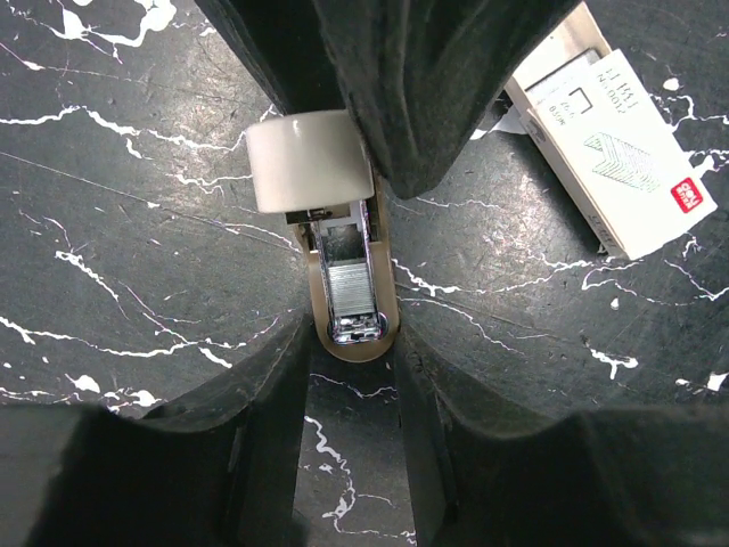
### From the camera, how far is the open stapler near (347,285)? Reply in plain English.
Maybe 0.133 m.

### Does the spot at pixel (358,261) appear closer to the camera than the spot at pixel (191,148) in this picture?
yes

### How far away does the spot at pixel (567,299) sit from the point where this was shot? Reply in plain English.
About 0.148 m from the camera.

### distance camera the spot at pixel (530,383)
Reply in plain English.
Estimated at 0.151 m.

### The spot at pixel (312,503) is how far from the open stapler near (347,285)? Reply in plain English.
~0.084 m

